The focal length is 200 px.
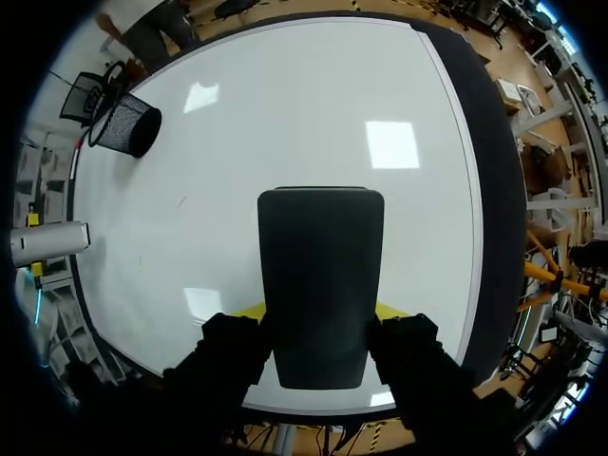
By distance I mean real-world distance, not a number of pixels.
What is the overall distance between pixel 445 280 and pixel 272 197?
20.1cm

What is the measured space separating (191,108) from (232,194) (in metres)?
0.146

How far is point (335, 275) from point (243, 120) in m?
0.196

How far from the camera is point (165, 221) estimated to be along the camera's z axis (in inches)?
7.83

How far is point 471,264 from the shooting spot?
0.177 m

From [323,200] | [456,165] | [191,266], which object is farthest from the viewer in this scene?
[191,266]

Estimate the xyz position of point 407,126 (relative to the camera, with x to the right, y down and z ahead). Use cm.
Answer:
(9.6, -10.7, 17.6)

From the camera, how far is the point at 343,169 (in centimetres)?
18.3

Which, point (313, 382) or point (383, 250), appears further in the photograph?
point (383, 250)

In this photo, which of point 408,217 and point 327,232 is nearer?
point 327,232

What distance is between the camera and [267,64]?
0.183 m

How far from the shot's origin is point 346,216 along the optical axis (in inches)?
2.94

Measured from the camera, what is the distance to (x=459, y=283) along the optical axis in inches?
7.03

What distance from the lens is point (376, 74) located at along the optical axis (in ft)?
0.575

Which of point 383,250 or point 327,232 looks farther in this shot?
point 383,250

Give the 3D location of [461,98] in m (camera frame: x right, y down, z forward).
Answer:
(0.192, -0.171, 0.168)

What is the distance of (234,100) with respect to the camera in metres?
0.187

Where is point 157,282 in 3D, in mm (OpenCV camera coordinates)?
(-219, 75, 204)

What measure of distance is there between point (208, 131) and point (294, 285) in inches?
8.32

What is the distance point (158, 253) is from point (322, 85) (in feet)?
0.942

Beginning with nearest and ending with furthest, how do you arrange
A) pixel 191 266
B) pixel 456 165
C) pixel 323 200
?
1. pixel 323 200
2. pixel 456 165
3. pixel 191 266

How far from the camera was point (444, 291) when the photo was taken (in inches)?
7.09

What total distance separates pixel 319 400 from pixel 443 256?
0.241m
